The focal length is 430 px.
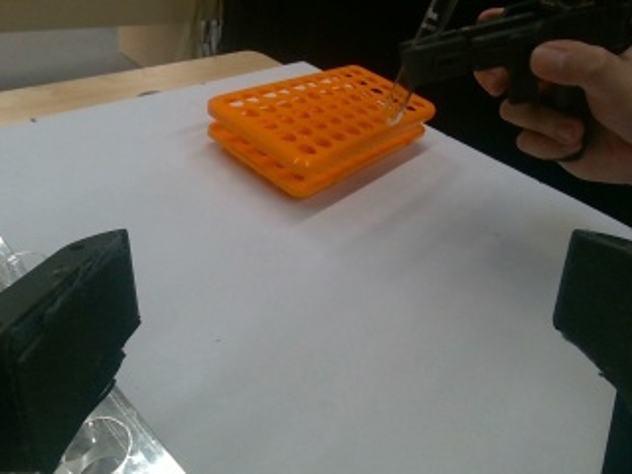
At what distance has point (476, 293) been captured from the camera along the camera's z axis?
0.344 meters

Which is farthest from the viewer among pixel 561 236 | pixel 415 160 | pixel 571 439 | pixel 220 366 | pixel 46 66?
pixel 46 66

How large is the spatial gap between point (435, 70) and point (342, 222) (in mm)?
143

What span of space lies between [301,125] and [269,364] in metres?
0.219

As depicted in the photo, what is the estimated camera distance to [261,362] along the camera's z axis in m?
0.252

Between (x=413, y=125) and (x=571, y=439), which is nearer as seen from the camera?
(x=571, y=439)

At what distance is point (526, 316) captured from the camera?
0.337 m

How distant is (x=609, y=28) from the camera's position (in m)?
0.251

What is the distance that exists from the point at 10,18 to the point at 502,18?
1.555 m

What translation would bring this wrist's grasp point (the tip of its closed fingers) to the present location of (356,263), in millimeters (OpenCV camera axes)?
(26, 19, 225)

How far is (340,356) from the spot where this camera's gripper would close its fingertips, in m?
0.173

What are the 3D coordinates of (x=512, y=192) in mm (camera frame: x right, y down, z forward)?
(217, -49, 481)

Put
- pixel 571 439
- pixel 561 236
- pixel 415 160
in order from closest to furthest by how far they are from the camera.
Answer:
1. pixel 571 439
2. pixel 561 236
3. pixel 415 160

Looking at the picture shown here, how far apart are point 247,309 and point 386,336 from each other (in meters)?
0.094

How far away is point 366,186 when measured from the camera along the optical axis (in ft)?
1.386

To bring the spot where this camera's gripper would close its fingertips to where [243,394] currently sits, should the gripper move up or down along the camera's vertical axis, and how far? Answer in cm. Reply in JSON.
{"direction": "down", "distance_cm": 8.5}

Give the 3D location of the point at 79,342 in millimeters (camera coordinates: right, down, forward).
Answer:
(-39, 17, 68)

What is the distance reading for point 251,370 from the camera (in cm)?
24.7

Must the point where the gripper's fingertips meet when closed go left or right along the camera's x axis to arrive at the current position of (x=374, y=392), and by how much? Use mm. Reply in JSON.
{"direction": "right", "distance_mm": 29}

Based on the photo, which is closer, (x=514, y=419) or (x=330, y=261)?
(x=514, y=419)

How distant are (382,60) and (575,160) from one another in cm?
98.9

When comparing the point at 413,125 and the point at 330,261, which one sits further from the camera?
the point at 413,125

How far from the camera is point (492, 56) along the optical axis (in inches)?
10.86

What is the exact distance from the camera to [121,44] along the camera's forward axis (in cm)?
206.8

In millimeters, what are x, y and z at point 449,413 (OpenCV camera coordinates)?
(79, 105, 257)

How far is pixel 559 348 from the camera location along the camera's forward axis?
320 mm

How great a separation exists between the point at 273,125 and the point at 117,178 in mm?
139
